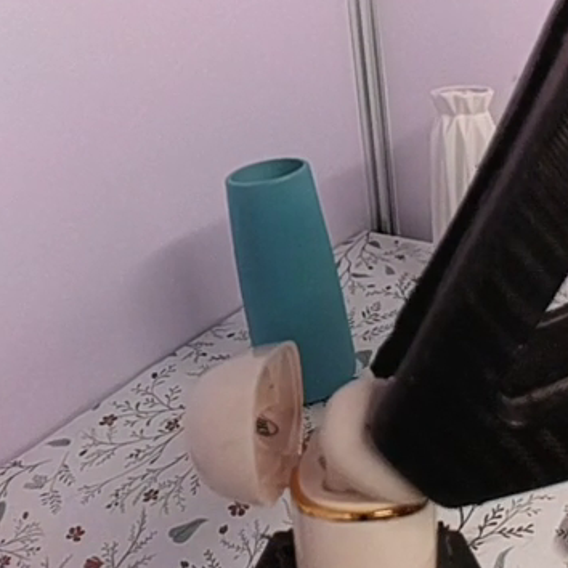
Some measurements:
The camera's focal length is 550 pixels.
Q: Moving from the white vase at (464, 125) to the teal vase at (291, 286), does the horizontal pixel coordinate increase?
A: No
Q: Sweeping the teal vase at (291, 286) away from the white vase at (464, 125) means moving it which way in the image, left or right?
A: Left
